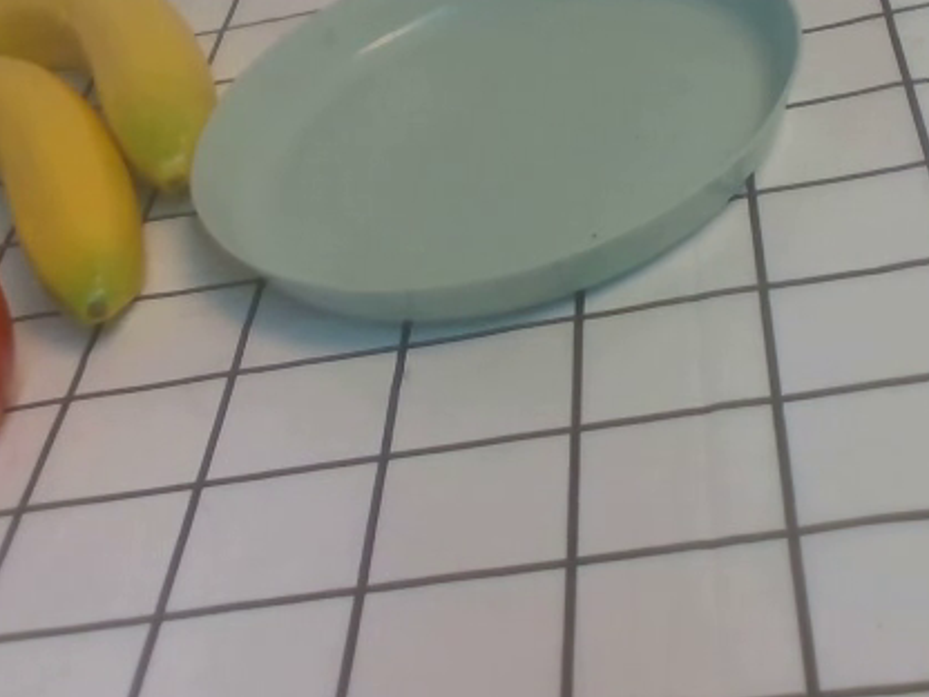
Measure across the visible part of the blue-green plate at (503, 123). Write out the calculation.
Physical size ≈ 18.9 cm
Edges: (198, 213), (798, 42)
Size in the image = √((798 − 198)² + (213 − 42)²) = 624 px
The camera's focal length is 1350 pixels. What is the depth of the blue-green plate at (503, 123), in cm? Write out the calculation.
Depth = focal length × physical size / size in the image = 1350 × 18.9 / 624 = 40.9 cm
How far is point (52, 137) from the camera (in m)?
0.412
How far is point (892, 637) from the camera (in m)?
0.269
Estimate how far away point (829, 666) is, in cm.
26.7
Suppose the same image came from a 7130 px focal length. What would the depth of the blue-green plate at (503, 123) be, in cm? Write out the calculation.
Depth = focal length × physical size / size in the image = 7130 × 18.9 / 624 = 216.0 cm
